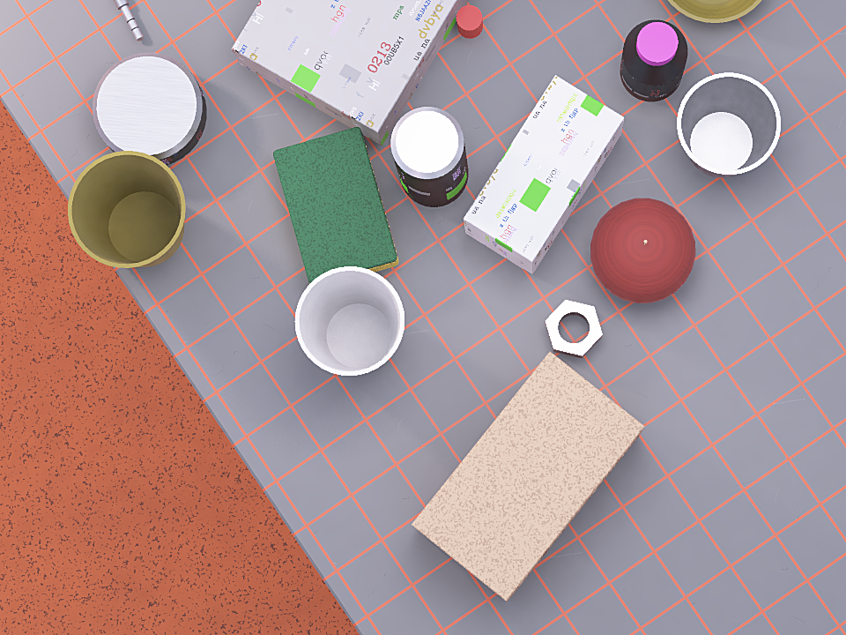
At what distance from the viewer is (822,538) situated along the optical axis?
1.900m

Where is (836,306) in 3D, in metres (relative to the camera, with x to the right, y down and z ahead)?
(0.316, -0.008, 1.920)

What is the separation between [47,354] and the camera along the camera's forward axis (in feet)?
8.417

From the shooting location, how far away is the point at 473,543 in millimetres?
1825

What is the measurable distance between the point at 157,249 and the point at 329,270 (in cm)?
13.9

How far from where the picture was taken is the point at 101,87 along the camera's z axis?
193.0cm

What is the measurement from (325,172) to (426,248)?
0.323 feet

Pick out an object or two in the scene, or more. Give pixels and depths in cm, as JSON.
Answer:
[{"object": "cup", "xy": [128, 210], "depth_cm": 194.9}, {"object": "plug", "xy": [129, 18], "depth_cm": 196.3}]

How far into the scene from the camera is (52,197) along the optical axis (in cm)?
258.5

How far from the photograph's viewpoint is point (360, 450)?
192.3cm

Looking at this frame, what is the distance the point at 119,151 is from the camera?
6.317 feet

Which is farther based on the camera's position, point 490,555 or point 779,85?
point 779,85

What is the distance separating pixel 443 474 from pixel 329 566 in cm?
11.1

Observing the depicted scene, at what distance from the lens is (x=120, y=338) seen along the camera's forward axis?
2564 mm

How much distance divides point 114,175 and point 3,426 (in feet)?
2.354

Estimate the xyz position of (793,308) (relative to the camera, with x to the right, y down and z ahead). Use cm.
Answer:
(28.3, -0.7, 192.2)
